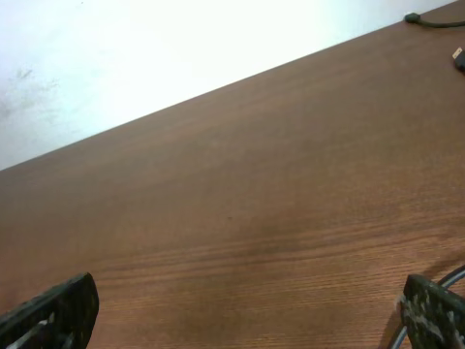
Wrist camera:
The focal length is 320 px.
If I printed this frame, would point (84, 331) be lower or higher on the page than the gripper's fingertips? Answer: Lower.
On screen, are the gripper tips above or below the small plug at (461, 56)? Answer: Below.
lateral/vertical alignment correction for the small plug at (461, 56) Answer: Right 9.7 inches / up 1.7 inches.
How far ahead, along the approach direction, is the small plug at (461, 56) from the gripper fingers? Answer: ~12.6 inches.
